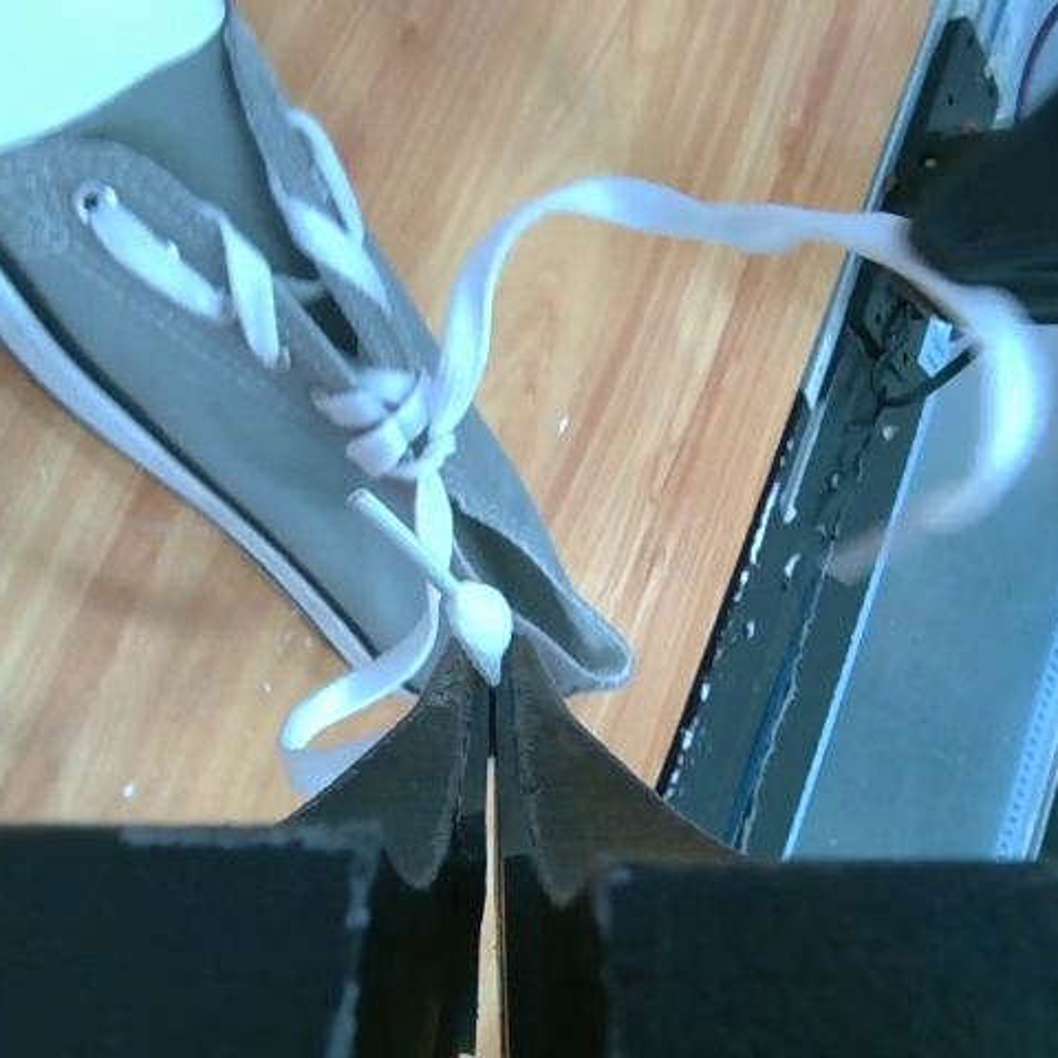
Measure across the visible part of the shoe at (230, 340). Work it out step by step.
Real size ≈ 7.9 cm
Edge pixels: (90, 426), (378, 250)
Size in pixels = √((378 − 90)² + (426 − 250)²) = 338 px
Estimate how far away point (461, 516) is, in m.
0.254
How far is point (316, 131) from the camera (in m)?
0.218
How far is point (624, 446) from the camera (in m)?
0.385
